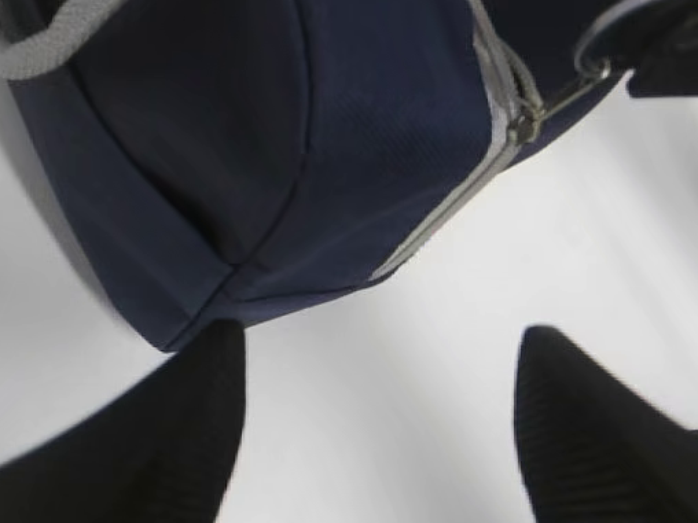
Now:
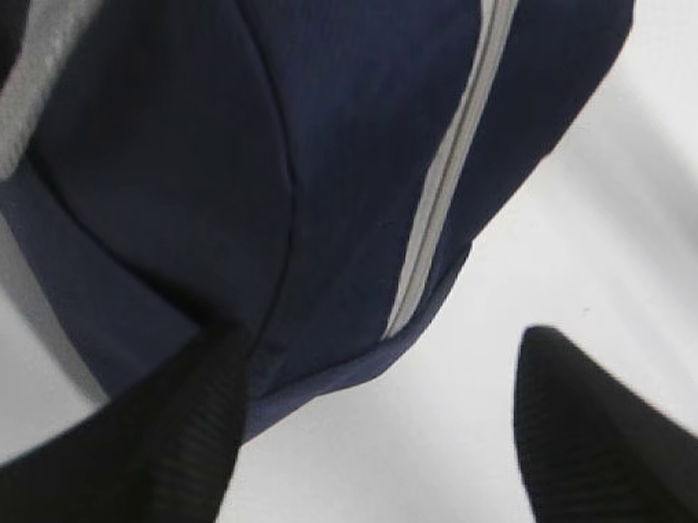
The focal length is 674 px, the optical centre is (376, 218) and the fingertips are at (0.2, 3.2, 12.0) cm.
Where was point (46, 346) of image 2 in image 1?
[48, 229]
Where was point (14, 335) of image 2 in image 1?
[20, 215]
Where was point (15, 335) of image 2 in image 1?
[22, 216]
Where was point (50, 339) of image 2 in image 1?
[54, 222]
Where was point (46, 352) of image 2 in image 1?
[47, 235]
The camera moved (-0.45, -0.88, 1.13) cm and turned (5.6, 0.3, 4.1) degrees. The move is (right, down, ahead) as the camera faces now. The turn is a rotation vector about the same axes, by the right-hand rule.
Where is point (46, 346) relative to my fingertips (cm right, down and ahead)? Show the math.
Match in image 1: (48, 229)
Lens distortion: small
Without the rotation = (48, 229) rotated by (-5.6, -0.3, -4.1) degrees = (45, 319)
Shift in y = 319 - 346 = -27 px
Pixels from centre = 319 - 218 = 101 px
Depth = (focal length × move down - pixels from centre × move ahead) / shift = (674 × (-0.88) - 101 × 1.13) / (-27) = (-593.12 - 114.13) / (-27) = -707.25 / (-27) = 26.2 cm
Right of the camera = (x - centre x) × depth / focal length = (46 - 376) × 26.2 / 674 = -12.8 cm
Down from the camera = (y - centre y) × depth / focal length = (346 - 218) × 26.2 / 674 = 5.0 cm
Offset = (right, down, depth) - fingertips = (-12.8, 5.0, 26.2) - (0.2, 3.2, 12.0) = (-13.0, 1.8, 14.2) cm
Would closing now pinch that exact spot? no
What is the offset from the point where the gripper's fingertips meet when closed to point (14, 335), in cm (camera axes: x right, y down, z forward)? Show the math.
Match in image 1: (20, 215)
Lens distortion: small
Without the rotation = (20, 215) rotated by (-5.6, -0.3, -4.1) degrees = (16, 307)
Shift in y = 307 - 335 = -28 px
Pixels from centre = 307 - 218 = 89 px
Depth = (focal length × move down - pixels from centre × move ahead) / shift = (674 × (-0.88) - 89 × 1.13) / (-28) = (-593.12 - 100.57) / (-28) = -693.69 / (-28) = 24.8 cm
Right of the camera = (x - centre x) × depth / focal length = (14 - 376) × 24.8 / 674 = -13.3 cm
Down from the camera = (y - centre y) × depth / focal length = (335 - 218) × 24.8 / 674 = 4.3 cm
Offset = (right, down, depth) - fingertips = (-13.3, 4.3, 24.8) - (0.2, 3.2, 12.0) = (-13.5, 1.1, 12.8) cm
Would closing now pinch that exact spot? no
